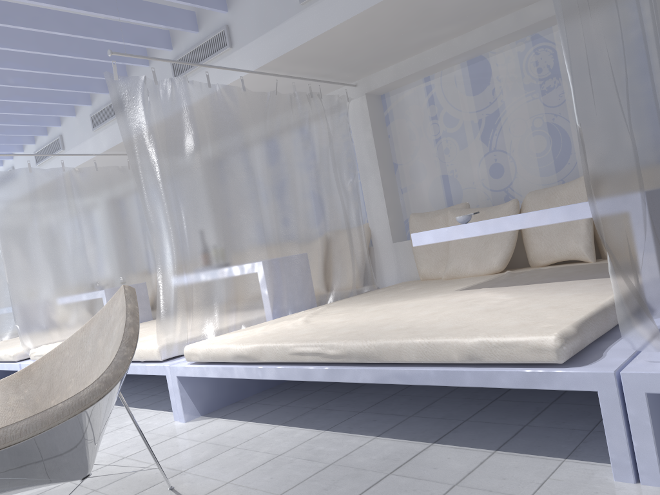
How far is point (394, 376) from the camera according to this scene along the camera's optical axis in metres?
1.99

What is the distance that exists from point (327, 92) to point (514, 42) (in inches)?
59.5

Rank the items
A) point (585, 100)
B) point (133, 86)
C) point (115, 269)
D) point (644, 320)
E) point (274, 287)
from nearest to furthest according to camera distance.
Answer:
point (644, 320), point (585, 100), point (133, 86), point (274, 287), point (115, 269)

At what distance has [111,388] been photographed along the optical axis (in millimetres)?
1587

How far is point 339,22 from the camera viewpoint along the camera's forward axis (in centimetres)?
326

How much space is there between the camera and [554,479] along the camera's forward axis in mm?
1609

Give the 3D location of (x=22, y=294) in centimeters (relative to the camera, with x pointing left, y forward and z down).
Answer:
(247, 460, 38)

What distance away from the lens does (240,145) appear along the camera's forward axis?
11.5ft

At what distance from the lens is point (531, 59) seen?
3748 mm

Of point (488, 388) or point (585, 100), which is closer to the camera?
point (585, 100)

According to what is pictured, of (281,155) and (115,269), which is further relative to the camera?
(115,269)

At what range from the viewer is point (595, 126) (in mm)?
1652

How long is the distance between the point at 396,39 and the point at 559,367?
105 inches

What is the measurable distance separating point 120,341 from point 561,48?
3213 millimetres

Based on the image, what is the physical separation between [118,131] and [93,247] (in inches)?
41.2

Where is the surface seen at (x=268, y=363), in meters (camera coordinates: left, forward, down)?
(0.27, 2.54, 0.51)

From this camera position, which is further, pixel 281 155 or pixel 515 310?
pixel 281 155

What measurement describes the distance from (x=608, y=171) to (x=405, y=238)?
113 inches

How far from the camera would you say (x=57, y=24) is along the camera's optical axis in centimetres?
372

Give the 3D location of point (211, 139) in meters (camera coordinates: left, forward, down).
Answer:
(0.71, 3.43, -0.65)

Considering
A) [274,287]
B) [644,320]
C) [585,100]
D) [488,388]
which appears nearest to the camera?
[644,320]

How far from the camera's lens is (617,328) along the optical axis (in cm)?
198

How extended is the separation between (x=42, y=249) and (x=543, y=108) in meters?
4.01
